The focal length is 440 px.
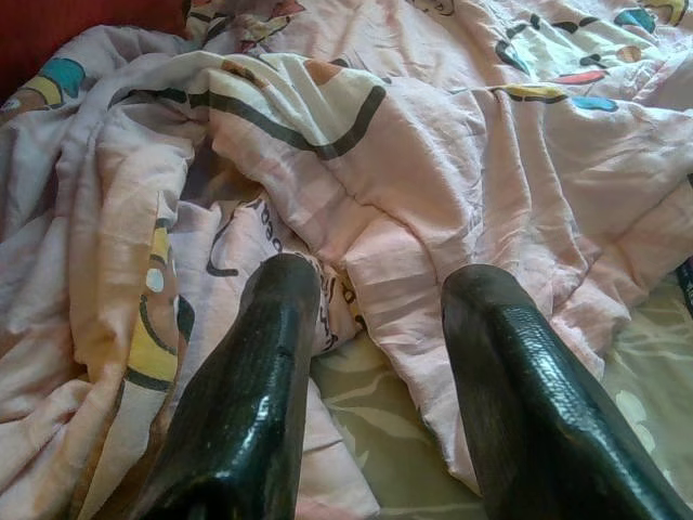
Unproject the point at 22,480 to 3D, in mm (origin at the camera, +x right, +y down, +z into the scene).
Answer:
(-109, 75, 146)

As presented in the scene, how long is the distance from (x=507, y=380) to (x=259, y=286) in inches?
1.90

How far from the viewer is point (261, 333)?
0.068 metres

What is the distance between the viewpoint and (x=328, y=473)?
23.4 cm

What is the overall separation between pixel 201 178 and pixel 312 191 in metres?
0.071

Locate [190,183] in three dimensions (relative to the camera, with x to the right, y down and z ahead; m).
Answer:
(-0.091, -0.044, 0.254)

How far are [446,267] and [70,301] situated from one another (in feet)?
0.666

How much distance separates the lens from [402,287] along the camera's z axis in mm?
268

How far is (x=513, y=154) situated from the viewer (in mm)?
323

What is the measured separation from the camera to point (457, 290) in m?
0.094

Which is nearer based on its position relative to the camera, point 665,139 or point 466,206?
point 466,206

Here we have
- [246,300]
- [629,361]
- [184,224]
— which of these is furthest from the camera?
[629,361]

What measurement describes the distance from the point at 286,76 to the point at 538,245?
21.4cm

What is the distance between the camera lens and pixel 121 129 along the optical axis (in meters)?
0.247

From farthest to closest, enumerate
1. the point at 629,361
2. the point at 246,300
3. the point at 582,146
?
the point at 582,146 > the point at 629,361 > the point at 246,300

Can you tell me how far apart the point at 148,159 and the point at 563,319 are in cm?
27.3

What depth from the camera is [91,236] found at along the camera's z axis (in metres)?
0.200

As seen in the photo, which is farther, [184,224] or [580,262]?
[580,262]

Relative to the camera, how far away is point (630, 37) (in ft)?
1.634

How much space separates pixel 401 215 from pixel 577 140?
16.2 centimetres

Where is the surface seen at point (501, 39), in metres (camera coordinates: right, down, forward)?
(0.173, -0.244, 0.480)

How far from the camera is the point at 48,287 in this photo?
202 millimetres

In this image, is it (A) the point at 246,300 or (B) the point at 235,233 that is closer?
(A) the point at 246,300
